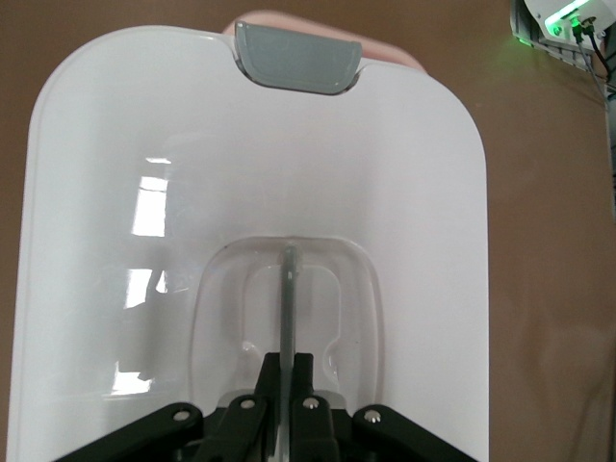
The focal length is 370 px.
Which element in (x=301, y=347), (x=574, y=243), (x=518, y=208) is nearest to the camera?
(x=301, y=347)

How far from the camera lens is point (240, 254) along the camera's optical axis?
18.9 centimetres

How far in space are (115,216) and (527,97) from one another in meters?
0.75

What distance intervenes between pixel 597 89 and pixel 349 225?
2.827ft

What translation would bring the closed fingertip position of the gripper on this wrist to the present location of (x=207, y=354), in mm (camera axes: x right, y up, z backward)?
(-41, 3, -19)

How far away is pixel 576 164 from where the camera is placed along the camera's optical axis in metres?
0.71

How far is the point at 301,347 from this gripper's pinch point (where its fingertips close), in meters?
0.03

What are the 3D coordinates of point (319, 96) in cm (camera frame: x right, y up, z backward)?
(0.4, 6.8, -18.4)

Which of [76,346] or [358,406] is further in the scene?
[358,406]

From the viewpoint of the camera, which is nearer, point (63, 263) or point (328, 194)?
point (63, 263)

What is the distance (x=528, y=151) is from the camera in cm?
66.3

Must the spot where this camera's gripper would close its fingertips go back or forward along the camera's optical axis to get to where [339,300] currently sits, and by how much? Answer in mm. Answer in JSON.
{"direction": "forward", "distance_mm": 37}

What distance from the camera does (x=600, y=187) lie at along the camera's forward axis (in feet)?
2.39

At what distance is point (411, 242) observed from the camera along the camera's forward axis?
0.654ft

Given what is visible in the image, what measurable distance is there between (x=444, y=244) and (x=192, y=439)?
0.489 feet

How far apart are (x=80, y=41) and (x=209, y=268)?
0.37m

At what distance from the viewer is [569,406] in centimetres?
61.4

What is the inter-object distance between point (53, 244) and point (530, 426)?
684 mm

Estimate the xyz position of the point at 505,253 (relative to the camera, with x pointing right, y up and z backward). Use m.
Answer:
(0.318, -0.030, -0.606)

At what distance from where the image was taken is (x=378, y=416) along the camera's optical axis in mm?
108

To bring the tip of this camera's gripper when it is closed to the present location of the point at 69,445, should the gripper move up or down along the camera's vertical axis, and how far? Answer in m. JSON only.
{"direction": "down", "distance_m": 0.023}

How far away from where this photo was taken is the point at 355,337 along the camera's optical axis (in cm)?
20.1

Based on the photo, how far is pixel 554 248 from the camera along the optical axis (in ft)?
2.15

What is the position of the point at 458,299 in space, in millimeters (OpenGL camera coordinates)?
(78, -34, -196)

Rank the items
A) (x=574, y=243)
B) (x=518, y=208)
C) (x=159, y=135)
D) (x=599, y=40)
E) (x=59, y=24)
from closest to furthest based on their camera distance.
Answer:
(x=159, y=135) → (x=59, y=24) → (x=518, y=208) → (x=574, y=243) → (x=599, y=40)

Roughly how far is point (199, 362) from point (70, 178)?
0.10m
